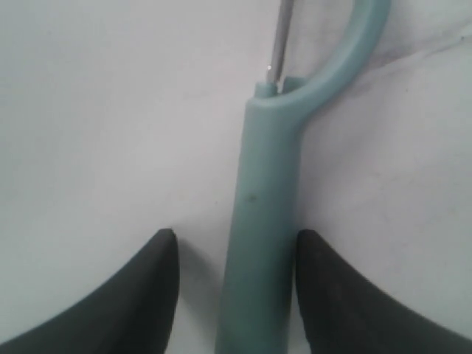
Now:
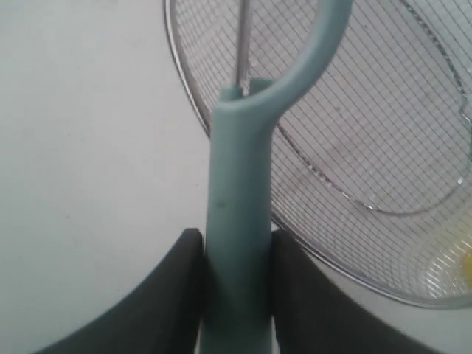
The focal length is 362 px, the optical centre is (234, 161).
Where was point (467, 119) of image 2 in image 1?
out of view
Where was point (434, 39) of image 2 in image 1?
out of view
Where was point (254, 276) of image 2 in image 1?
moved
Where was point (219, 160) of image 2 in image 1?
moved
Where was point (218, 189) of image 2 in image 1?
moved
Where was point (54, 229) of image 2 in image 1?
out of view
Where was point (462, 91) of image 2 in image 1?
out of view
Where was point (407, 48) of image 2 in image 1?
out of view
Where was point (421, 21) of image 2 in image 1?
out of view
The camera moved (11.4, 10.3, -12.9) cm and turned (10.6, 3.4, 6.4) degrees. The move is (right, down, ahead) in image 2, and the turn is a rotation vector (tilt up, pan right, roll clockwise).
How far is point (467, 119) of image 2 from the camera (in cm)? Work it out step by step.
In image 1: out of view, so can't triangulate
Depth by eye: about 27.8 cm
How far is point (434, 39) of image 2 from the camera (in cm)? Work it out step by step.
In image 1: out of view, so can't triangulate
Depth by eye: about 27.0 cm
